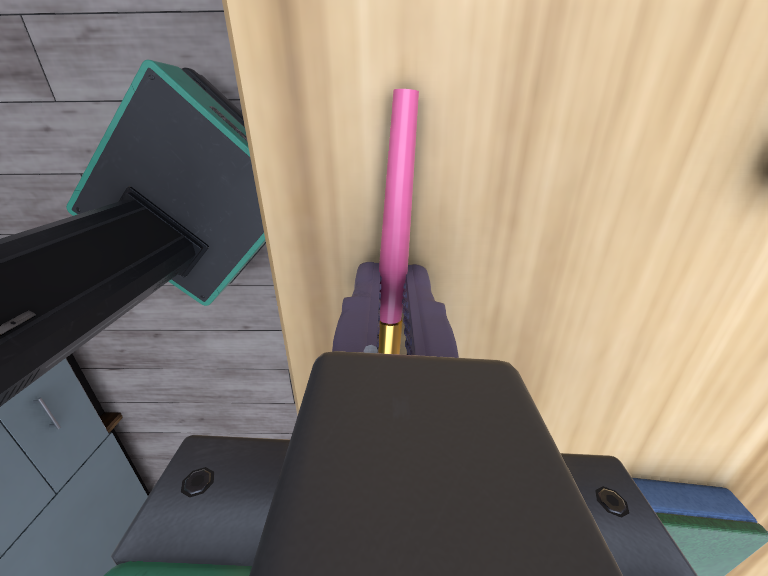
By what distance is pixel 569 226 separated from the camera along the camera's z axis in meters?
0.155

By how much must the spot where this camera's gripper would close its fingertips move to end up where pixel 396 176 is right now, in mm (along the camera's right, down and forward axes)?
(1, -40, -35)

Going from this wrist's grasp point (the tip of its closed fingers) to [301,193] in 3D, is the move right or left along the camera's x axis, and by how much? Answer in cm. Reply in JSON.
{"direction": "left", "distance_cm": 4.1}

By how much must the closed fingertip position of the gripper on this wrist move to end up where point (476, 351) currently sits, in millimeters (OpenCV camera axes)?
(49, 41, 21)

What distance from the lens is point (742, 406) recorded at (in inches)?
8.08

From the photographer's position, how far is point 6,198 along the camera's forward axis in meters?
1.038

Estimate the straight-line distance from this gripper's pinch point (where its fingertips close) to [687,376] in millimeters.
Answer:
186

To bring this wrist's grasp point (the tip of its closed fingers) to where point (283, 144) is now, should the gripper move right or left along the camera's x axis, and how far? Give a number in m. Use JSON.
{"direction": "left", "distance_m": 0.047}

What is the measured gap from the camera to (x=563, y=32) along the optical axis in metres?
0.121

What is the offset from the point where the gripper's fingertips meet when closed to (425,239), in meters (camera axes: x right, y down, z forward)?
(0.016, -0.018, -0.010)

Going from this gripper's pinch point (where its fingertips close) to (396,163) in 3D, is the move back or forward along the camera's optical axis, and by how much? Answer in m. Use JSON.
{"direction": "back", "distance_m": 0.037}

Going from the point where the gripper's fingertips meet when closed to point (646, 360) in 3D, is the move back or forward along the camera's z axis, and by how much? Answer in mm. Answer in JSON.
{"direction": "forward", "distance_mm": 22}

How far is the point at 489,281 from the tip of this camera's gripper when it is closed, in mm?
50

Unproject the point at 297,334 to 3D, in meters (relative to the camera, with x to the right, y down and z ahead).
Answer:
(-0.049, 0.026, 0.186)

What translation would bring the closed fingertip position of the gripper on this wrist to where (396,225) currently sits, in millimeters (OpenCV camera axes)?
(1, -22, -28)

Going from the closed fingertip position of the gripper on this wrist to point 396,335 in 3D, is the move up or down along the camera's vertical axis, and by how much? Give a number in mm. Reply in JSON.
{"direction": "down", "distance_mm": 29}

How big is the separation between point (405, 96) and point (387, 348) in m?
0.111

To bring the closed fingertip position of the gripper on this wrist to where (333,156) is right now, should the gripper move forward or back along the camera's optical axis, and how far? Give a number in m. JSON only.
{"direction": "back", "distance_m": 0.026}
